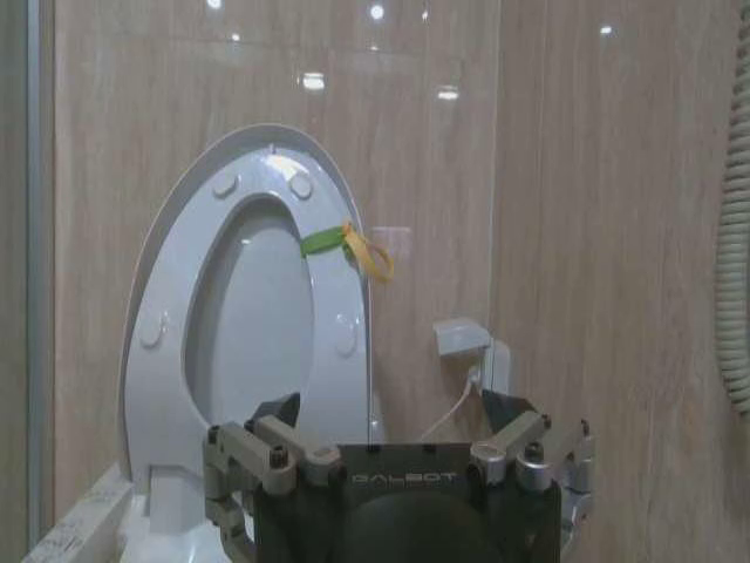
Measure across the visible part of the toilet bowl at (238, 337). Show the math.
True size ~ 37.7 cm
Opposite edges: (124, 347), (369, 326)
Size in the image = sqrt((369 - 124)**2 + (347 - 326)**2) = 246 px
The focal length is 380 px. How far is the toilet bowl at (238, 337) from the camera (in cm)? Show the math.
Depth = focal length * true size / size in the image = 380 * 37.7 / 246 = 58.2 cm
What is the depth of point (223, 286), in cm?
64.5
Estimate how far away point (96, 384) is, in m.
0.871
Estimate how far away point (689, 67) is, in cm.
35.9
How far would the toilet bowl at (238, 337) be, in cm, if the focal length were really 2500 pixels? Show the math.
Depth = focal length * true size / size in the image = 2500 * 37.7 / 246 = 383.1 cm
